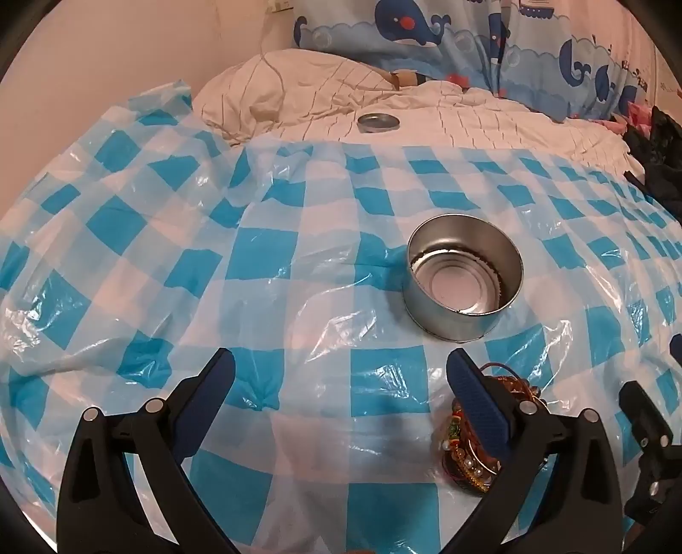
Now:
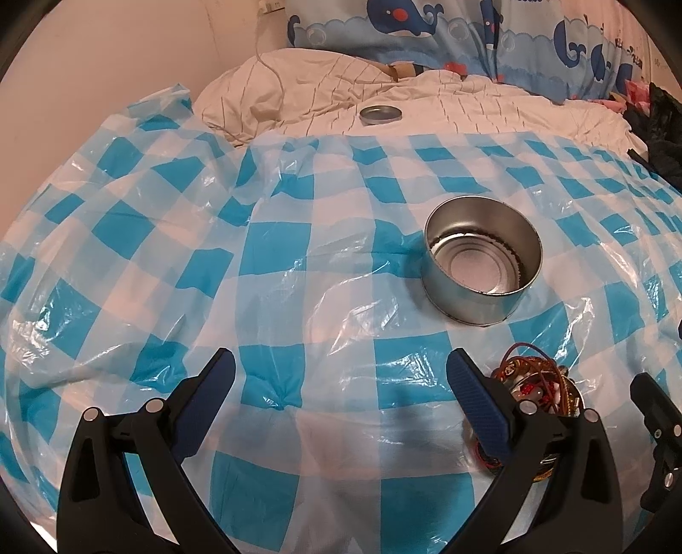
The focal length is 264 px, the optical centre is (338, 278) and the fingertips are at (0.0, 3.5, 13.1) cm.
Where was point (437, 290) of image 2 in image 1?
[416, 305]
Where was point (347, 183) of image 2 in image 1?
[337, 192]
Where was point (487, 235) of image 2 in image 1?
[471, 252]
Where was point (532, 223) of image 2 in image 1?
[516, 244]
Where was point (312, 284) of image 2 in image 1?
[294, 292]
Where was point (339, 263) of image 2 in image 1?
[322, 273]
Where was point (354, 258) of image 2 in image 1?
[337, 269]
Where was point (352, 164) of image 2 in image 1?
[344, 172]
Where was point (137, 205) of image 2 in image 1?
[131, 200]
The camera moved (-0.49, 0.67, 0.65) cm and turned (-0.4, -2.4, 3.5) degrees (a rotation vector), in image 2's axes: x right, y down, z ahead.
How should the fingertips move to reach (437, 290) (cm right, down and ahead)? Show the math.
Match in image 1: (416, 305)
Lens distortion: small
Without the rotation = (416, 305) rotated by (0.4, 2.4, -3.5) degrees = (430, 298)
Disparity in y = 298 - 290 = 8 px, too small to triangulate
Estimated depth: about 18.7 cm
Right of the camera: about 7.4 cm
Down from the camera: about 1.0 cm
Offset = (right, down, depth) - fingertips = (7.4, 1.0, 18.7) - (0.0, 3.5, 13.1) = (7.4, -2.5, 5.6) cm
Between the fingers? no
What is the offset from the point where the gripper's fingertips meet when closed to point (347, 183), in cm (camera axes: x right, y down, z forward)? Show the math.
Match in image 1: (337, 192)
Lens distortion: small
Without the rotation = (337, 192) rotated by (0.4, 2.4, -3.5) degrees = (343, 190)
Disparity in y = 190 - 183 = 7 px, too small to triangulate
Estimated depth: about 28.2 cm
Right of the camera: about 1.0 cm
Down from the camera: about -10.6 cm
Offset = (right, down, depth) - fingertips = (1.0, -10.6, 28.2) - (0.0, 3.5, 13.1) = (1.0, -14.1, 15.1) cm
Between the fingers? no
